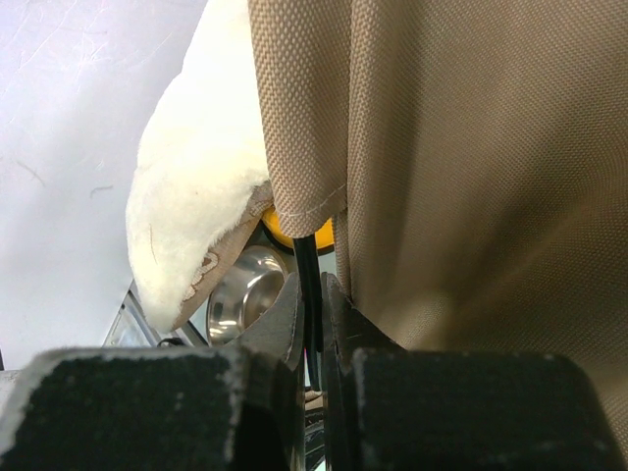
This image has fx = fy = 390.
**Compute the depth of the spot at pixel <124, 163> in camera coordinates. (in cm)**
I'd say 62.9 cm.

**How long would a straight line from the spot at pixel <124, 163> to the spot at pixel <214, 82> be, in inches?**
Just about 12.2 in.

